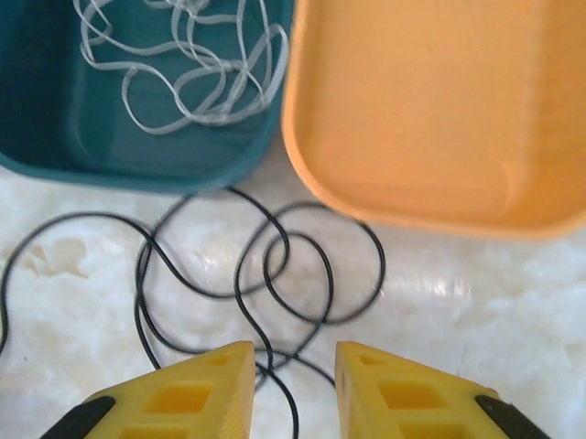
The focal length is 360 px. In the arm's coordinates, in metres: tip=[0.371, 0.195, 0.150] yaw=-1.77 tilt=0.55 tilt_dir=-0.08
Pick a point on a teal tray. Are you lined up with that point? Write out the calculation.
Teal tray: at (55, 120)
Where the gripper would land: (309, 299)
Offset right in the picture ≈ -0.162 m
Offset up in the picture ≈ 0.115 m
Picture right, in the arm's axes = (cos(yaw), sin(yaw)) = (cos(-1.77), sin(-1.77)) = (-0.198, -0.980)
Picture up, in the arm's axes = (-sin(yaw), cos(yaw)) = (0.980, -0.198)
Move = offset right × picture right + offset up × picture up = -0.162 × (-0.198, -0.980) + 0.115 × (0.980, -0.198) = (0.145, 0.136) m
New position = tip + move = (0.371, 0.195) + (0.145, 0.136) = (0.516, 0.331) m
Length of the move = √(0.145² + 0.136²) = 0.199 m
Lined up (within 0.02 m)? 0.199 ≥ 0.02, so no
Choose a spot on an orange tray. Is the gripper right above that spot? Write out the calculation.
Orange tray: at (412, 120)
Where the gripper would land: (309, 299)
Offset right in the picture ≈ 0.068 m
Offset up in the picture ≈ 0.115 m
Picture right, in the arm's axes = (cos(yaw), sin(yaw)) = (cos(-1.77), sin(-1.77)) = (-0.198, -0.980)
Picture up, in the arm's axes = (-sin(yaw), cos(yaw)) = (0.980, -0.198)
Move = offset right × picture right + offset up × picture up = 0.068 × (-0.198, -0.980) + 0.115 × (0.980, -0.198) = (0.099, -0.089) m
New position = tip + move = (0.371, 0.195) + (0.099, -0.089) = (0.470, 0.106) m
Length of the move = √(0.099² + (-0.089)²) = 0.133 m
Lined up (within 0.02 m)? 0.133 ≥ 0.02, so no
